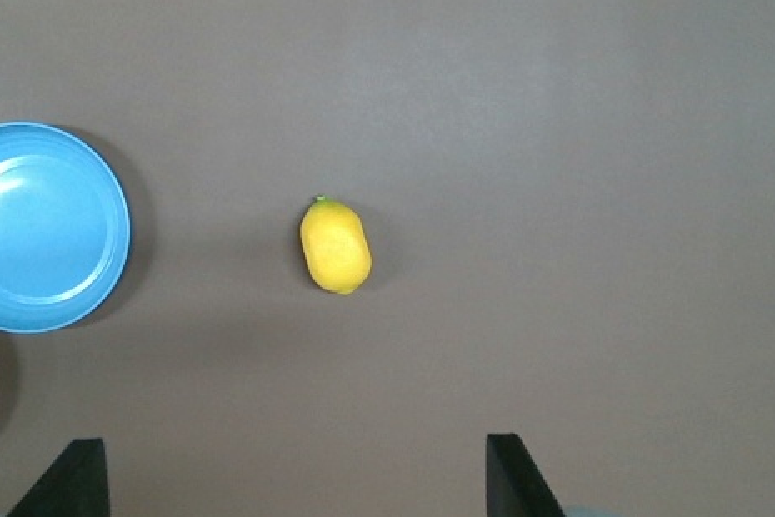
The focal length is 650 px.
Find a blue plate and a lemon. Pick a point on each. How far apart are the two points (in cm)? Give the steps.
Blue plate: at (24, 214), depth: about 61.7 cm
Lemon: at (330, 227), depth: about 57.4 cm
Difference in the image plane: about 29.5 cm
Depth difference = 61.7 - 57.4 = 4.3 cm
Straight-line distance = sqrt(difference in the image plane^2 + depth difference^2) = sqrt(29.5^2 + 4.3^2) = 29.8 cm
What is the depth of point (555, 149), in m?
0.627
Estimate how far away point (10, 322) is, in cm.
61.0
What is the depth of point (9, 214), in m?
0.616
